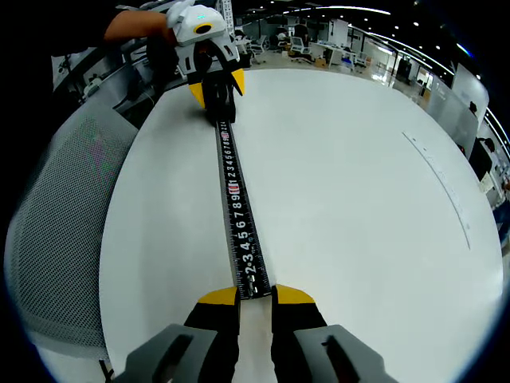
the tape measure at <252, 279> z distance from camera (cm): 12
